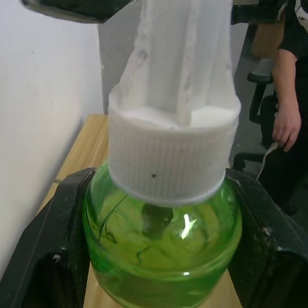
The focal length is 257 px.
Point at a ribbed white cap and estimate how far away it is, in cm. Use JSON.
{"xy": [172, 156], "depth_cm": 5.4}
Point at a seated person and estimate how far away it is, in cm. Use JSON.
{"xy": [292, 95], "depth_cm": 85.1}
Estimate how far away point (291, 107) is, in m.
0.846
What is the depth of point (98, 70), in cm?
70.0
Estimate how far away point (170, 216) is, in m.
0.061
